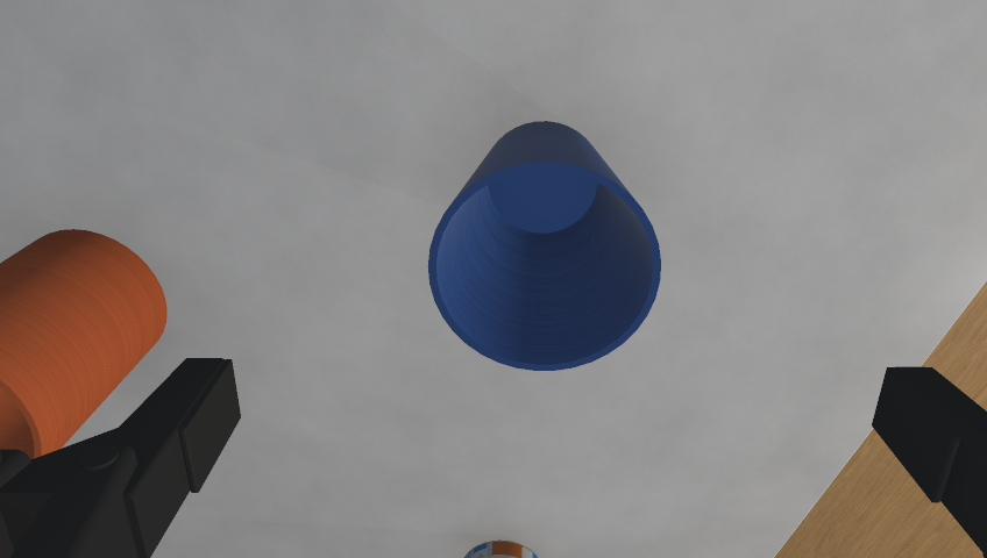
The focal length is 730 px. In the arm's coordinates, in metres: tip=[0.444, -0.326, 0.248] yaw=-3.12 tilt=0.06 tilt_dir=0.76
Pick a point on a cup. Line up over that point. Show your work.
Cup: pixel (544, 254)
Spot straight below the gripper: (545, 89)
Offset right in the picture ≈ 0.002 m
Offset up in the picture ≈ -0.072 m
Picture right, in the arm's axes = (cos(yaw), sin(yaw)) = (cos(-3.12), sin(-3.12)) = (-1.000, -0.022)
Picture up, in the arm's axes = (-sin(yaw), cos(yaw)) = (0.022, -1.000)
Move = offset right · picture right + offset up · picture up = 0.002 · (-1.000, -0.022) + (-0.072) · (0.022, -1.000) = (-0.004, 0.072) m
Target = tip + move = (0.444, -0.326) + (-0.004, 0.072) = (0.440, -0.254) m
Length of the move = √((-0.004)² + 0.072²) = 0.072 m
Lined up before moving (within 0.02 m)? 0.072 ≥ 0.02, so no
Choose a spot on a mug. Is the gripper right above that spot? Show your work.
Mug: pixel (70, 333)
Spot straight below the gripper: (545, 89)
Offset right in the picture ≈ -0.209 m
Offset up in the picture ≈ -0.097 m
Picture right, in the arm's axes = (cos(yaw), sin(yaw)) = (cos(-3.12), sin(-3.12)) = (-1.000, -0.022)
Picture up, in the arm's axes = (-sin(yaw), cos(yaw)) = (0.022, -1.000)
Move = offset right · picture right + offset up · picture up = -0.209 · (-1.000, -0.022) + (-0.097) · (0.022, -1.000) = (0.207, 0.102) m
Target = tip + move = (0.444, -0.326) + (0.207, 0.102) = (0.651, -0.224) m
Length of the move = √(0.207² + 0.102²) = 0.231 m
Lined up (within 0.02 m)? 0.231 ≥ 0.02, so no
